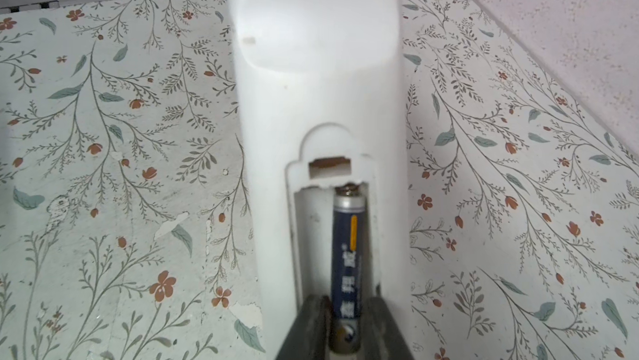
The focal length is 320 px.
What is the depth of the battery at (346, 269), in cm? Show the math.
Actual span ≈ 4.6 cm
Edge pixels: (343, 353), (350, 183)
Span in pixels = sqrt((350 - 343)^2 + (353 - 183)^2) = 170 px
Depth = focal length * actual span / span in pixels = 320 * 4.6 / 170 = 8.7 cm
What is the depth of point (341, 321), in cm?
8.9
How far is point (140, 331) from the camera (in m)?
0.23
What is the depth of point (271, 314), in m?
0.09
